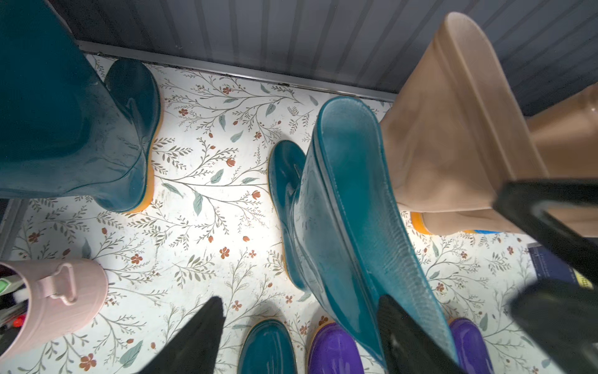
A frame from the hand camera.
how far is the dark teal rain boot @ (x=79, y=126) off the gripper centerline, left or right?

left 20.1 cm

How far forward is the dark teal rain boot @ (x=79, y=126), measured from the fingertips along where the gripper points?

13.2 cm

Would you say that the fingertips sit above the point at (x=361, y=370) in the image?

yes

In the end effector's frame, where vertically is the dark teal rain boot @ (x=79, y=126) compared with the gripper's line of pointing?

up 4.7 cm

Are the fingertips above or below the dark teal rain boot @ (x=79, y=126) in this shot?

below

